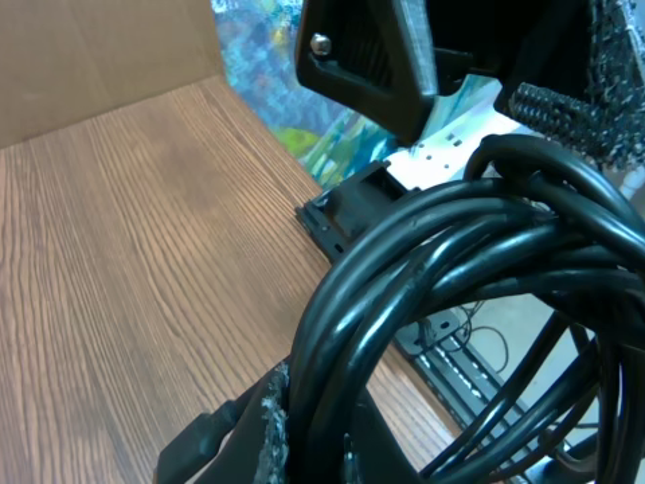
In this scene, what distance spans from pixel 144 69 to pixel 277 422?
32.16 inches

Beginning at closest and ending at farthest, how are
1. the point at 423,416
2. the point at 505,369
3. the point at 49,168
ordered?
the point at 423,416
the point at 49,168
the point at 505,369

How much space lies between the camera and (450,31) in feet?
0.56

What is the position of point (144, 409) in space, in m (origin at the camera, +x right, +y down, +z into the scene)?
(-0.181, 0.171, 0.443)

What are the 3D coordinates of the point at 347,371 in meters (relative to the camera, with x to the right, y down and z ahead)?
(0.005, 0.024, 0.082)

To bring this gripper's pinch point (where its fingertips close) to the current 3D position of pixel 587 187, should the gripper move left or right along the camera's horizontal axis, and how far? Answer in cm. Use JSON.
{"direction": "right", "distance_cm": 5.6}

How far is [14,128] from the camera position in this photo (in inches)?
27.78

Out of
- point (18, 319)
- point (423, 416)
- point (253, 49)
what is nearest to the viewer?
point (423, 416)

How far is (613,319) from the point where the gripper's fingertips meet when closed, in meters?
0.07

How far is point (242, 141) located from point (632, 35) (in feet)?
2.06

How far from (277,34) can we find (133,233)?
0.50 m

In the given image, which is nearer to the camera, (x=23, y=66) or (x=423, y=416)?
(x=423, y=416)

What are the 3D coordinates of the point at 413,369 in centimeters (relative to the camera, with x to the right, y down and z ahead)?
(9.6, 13.4, 46.0)

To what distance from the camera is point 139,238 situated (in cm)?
58.5

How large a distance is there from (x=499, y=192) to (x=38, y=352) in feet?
1.78

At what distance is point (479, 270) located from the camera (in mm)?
92

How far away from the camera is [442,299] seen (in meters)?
0.09

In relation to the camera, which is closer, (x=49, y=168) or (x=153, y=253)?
(x=153, y=253)

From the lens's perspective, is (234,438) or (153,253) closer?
(234,438)

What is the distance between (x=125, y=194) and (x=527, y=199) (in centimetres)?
64.0

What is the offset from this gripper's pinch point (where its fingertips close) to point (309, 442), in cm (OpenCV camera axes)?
(-0.2, 0.3, -1.5)

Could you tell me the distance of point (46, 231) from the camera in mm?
598

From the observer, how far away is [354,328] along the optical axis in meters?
0.09

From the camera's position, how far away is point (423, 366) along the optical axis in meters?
0.44

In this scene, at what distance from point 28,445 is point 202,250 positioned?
271 millimetres

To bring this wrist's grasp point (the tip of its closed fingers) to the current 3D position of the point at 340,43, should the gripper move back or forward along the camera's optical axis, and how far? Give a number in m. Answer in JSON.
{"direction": "forward", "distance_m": 0.052}

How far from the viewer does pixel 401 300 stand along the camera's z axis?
88 mm
